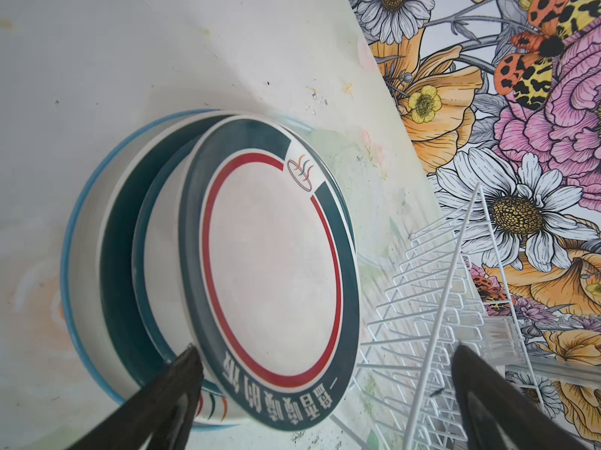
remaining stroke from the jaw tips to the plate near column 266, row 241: 11.0 cm
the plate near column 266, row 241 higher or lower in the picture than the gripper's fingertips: Higher
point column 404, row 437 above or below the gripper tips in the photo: Below
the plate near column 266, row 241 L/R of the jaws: Left
